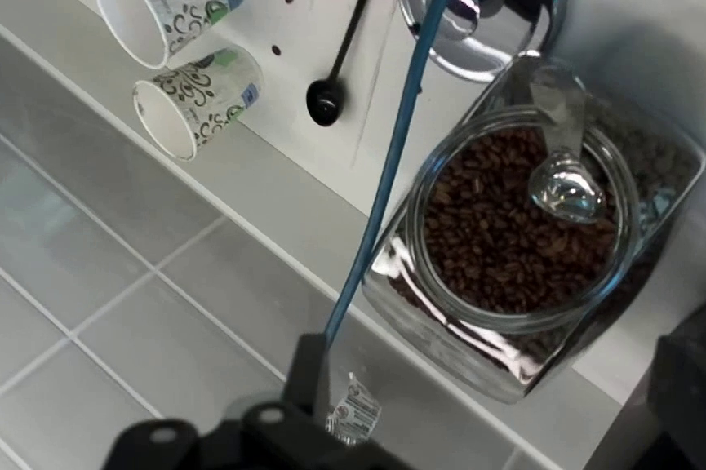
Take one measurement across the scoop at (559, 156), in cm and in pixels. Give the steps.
True size ~ 9.1 cm
Opposite edges: (543, 67), (571, 221)
Size in the image = sqrt((571 - 543)**2 + (221 - 67)**2) = 157 px
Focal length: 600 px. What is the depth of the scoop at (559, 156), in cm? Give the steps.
Depth = focal length * true size / size in the image = 600 * 9.1 / 157 = 34.8 cm
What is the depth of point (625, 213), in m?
0.314
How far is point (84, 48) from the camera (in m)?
0.744
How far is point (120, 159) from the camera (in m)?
0.685
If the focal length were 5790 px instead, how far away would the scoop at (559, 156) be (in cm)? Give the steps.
Depth = focal length * true size / size in the image = 5790 * 9.1 / 157 = 335.6 cm
